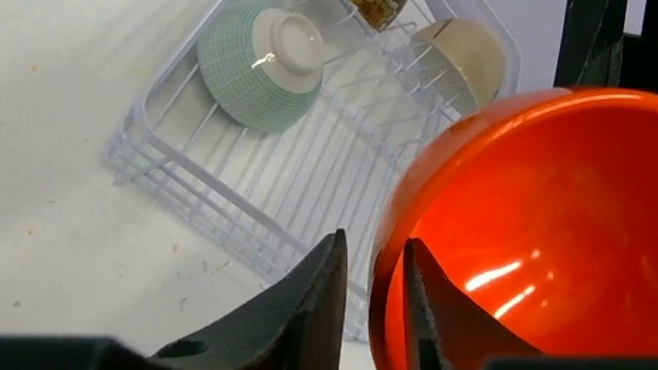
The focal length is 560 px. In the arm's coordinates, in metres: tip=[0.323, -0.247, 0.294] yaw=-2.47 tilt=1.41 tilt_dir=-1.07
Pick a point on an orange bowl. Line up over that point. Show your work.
Orange bowl: pixel (589, 213)
Spot straight below the gripper: (40, 351)
Offset right in the picture ≈ 0.064 m
Offset up in the picture ≈ 0.021 m
Picture right, in the arm's axes = (cos(yaw), sin(yaw)) = (cos(-2.47), sin(-2.47)) = (-0.783, -0.622)
Picture up, in the arm's axes = (-sin(yaw), cos(yaw)) = (0.622, -0.783)
Move = offset right × picture right + offset up × picture up = 0.064 × (-0.783, -0.622) + 0.021 × (0.622, -0.783) = (-0.037, -0.056) m
Target = tip + move = (0.323, -0.247) + (-0.037, -0.056) = (0.286, -0.303) m
Length of the move = √((-0.037)² + (-0.056)²) = 0.067 m
Lined up to begin with (within 0.02 m)? 0.067 ≥ 0.02, so no
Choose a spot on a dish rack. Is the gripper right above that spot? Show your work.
Dish rack: pixel (264, 193)
Spot straight below the gripper: (40, 351)
Offset right in the picture ≈ 0.133 m
Offset up in the picture ≈ 0.148 m
Picture right, in the arm's axes = (cos(yaw), sin(yaw)) = (cos(-2.47), sin(-2.47)) = (-0.783, -0.622)
Picture up, in the arm's axes = (-sin(yaw), cos(yaw)) = (0.622, -0.783)
Move = offset right × picture right + offset up × picture up = 0.133 × (-0.783, -0.622) + 0.148 × (0.622, -0.783) = (-0.012, -0.199) m
Target = tip + move = (0.323, -0.247) + (-0.012, -0.199) = (0.311, -0.446) m
Length of the move = √((-0.012)² + (-0.199)²) = 0.199 m
Lined up (within 0.02 m)? 0.199 ≥ 0.02, so no
